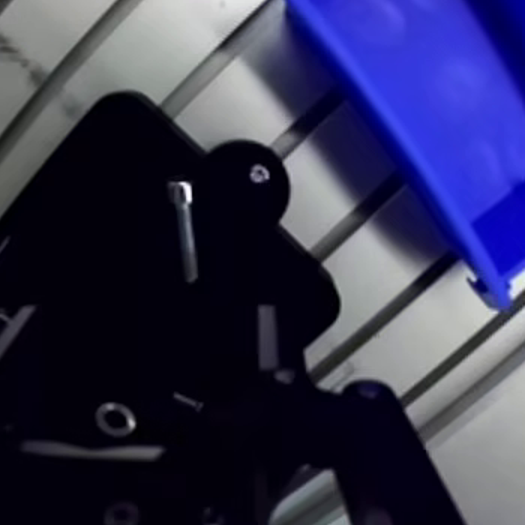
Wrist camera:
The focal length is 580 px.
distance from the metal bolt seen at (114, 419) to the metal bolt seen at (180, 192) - 5.3 inches
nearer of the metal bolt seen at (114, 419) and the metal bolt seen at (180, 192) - the metal bolt seen at (180, 192)
